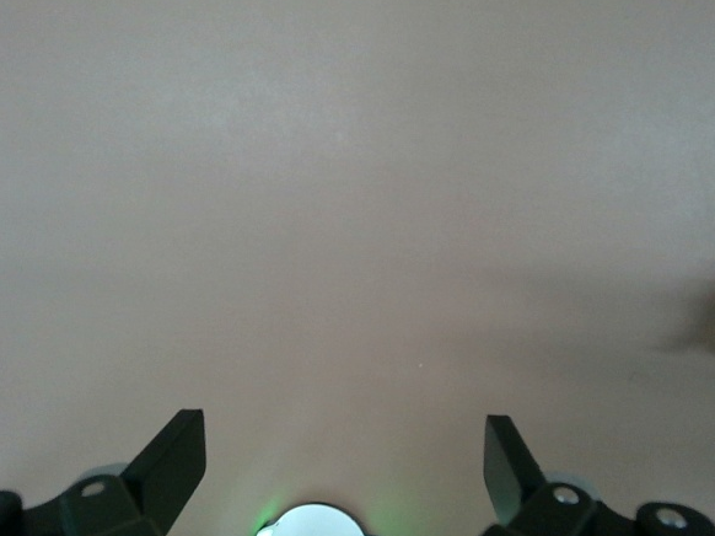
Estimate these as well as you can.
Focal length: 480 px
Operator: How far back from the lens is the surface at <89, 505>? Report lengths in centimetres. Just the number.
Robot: 10
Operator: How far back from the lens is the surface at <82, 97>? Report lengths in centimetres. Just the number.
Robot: 65
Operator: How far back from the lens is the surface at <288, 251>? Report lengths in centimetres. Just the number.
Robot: 64
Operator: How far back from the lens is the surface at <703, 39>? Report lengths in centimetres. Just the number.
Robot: 53
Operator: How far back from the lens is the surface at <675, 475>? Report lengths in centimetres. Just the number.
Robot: 62
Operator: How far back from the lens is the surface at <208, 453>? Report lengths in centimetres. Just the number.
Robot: 71
